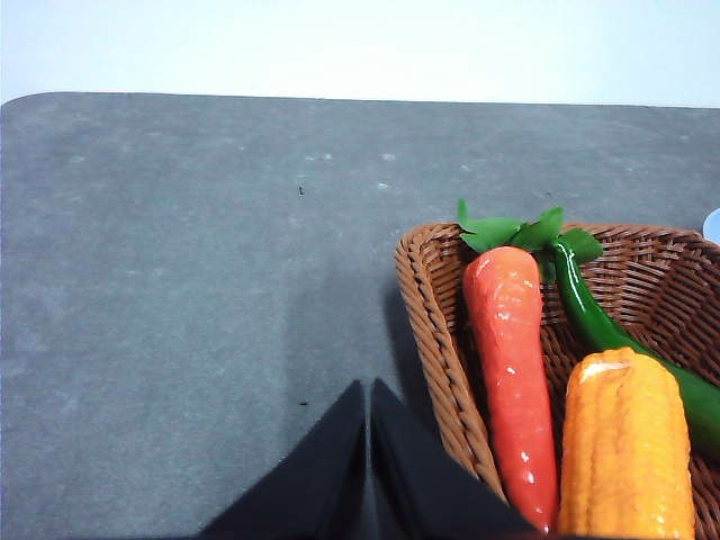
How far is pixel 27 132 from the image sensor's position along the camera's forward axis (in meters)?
0.540

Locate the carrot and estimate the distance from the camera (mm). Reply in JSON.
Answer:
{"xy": [512, 371], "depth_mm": 237}

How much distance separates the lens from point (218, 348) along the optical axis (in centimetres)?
29.8

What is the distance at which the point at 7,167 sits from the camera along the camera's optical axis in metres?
0.467

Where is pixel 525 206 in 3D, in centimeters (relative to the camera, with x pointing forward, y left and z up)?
(47.7, -14.1, 5.9)

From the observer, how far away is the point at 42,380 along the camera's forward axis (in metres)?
0.269

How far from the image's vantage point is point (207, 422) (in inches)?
10.05

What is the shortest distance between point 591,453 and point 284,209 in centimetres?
31.4

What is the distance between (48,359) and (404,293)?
0.200m

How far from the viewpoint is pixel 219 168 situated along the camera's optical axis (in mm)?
498

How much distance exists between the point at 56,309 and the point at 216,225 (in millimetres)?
131

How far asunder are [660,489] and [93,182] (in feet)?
1.538

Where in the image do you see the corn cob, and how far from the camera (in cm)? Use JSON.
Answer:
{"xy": [627, 450], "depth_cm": 19.2}

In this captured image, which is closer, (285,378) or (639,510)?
(639,510)

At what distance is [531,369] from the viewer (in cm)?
23.9

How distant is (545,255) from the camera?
29.4 cm

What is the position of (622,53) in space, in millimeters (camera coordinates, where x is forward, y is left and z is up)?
(714, -345, 300)

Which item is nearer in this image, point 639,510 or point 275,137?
point 639,510

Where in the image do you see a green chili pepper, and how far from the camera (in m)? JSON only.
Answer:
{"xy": [596, 326], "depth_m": 0.277}

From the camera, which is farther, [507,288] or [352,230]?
[352,230]
